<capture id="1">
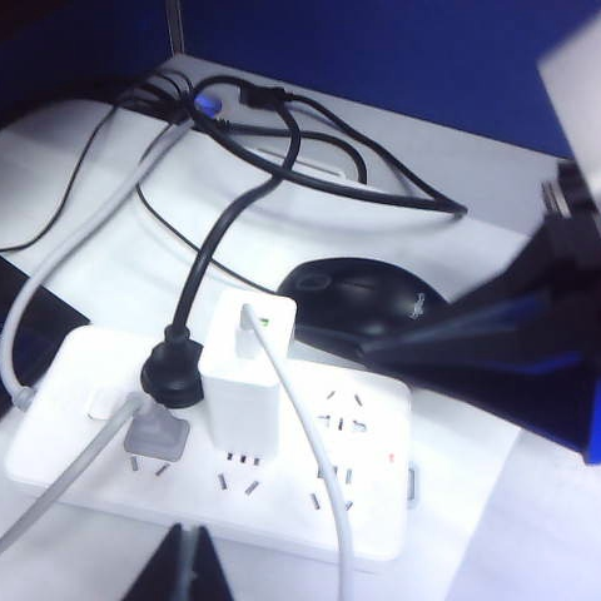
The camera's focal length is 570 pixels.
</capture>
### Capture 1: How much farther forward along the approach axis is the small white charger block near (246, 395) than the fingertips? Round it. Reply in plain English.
Moving straight along its axis, the tool tip reaches the level of the small white charger block near (246, 395) after 0.11 metres.

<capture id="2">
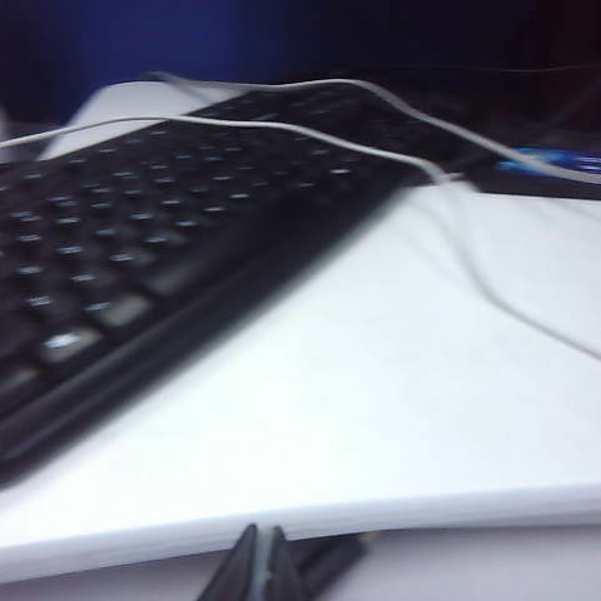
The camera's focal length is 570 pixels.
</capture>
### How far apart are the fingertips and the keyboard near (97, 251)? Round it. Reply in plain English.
Measured at the fingertips, my distance to the keyboard near (97, 251) is 0.16 metres.

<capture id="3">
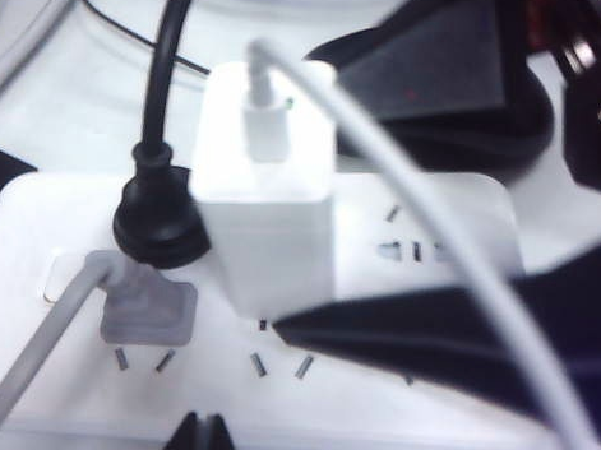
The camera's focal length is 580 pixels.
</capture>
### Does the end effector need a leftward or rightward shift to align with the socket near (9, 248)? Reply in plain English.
Relative to my fingers, the socket near (9, 248) is on my left.

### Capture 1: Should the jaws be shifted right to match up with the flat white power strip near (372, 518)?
yes

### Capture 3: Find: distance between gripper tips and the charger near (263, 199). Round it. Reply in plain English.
Straight-line range from the fingertips to the charger near (263, 199): 0.05 metres.

